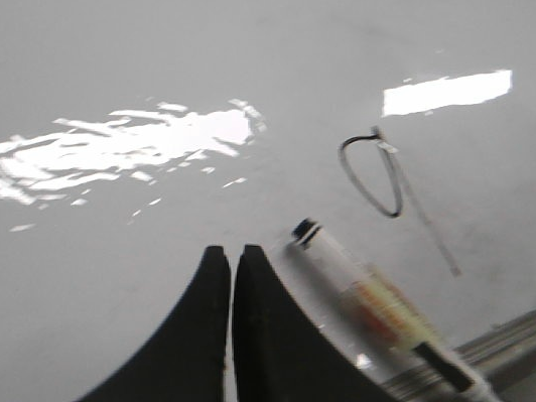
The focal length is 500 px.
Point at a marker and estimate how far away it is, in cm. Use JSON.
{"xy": [385, 308], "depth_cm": 25.0}
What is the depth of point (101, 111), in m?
0.264
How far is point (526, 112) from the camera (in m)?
0.418
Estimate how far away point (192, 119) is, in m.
0.284
